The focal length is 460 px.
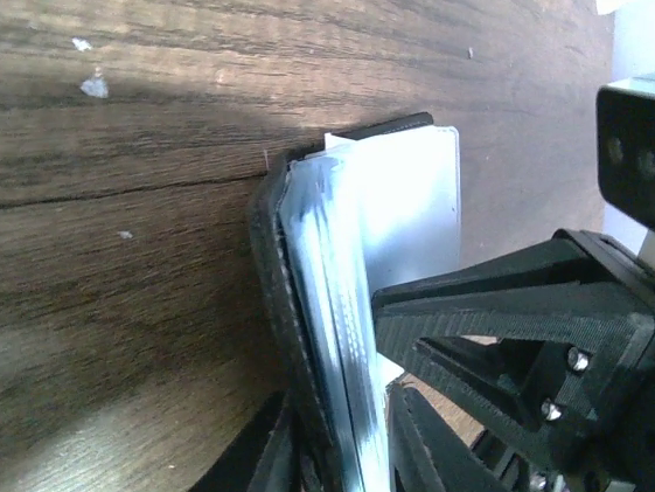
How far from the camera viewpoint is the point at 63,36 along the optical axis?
0.288ft

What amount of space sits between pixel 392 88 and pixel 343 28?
34 millimetres

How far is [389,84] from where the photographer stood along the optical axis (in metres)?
0.17

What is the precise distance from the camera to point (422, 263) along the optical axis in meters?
0.20

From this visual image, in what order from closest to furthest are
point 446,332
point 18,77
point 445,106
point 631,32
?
point 18,77 → point 446,332 → point 445,106 → point 631,32

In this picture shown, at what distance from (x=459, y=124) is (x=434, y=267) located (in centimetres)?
7.5

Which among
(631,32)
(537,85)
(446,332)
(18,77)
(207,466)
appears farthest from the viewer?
(631,32)

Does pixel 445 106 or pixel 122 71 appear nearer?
pixel 122 71

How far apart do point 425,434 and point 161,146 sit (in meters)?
0.08

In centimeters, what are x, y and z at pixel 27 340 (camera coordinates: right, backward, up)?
(-5.7, -8.7, -1.8)

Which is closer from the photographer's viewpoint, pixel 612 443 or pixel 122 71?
pixel 122 71

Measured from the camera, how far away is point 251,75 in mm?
123

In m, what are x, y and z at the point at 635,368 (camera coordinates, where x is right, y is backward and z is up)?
(0.089, -0.128, -0.036)

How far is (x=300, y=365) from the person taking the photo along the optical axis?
0.10 meters

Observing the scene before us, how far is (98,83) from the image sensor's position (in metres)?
0.09

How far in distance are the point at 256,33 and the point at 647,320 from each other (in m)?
0.13

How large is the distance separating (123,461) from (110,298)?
0.123 ft

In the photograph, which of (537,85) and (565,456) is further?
(537,85)

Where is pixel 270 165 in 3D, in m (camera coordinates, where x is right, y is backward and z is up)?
(-0.016, -0.131, 0.023)

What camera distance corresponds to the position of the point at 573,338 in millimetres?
129

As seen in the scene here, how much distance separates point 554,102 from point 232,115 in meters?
0.33

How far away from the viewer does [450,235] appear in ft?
0.70

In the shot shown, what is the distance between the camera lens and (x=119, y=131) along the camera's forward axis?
3.84 inches
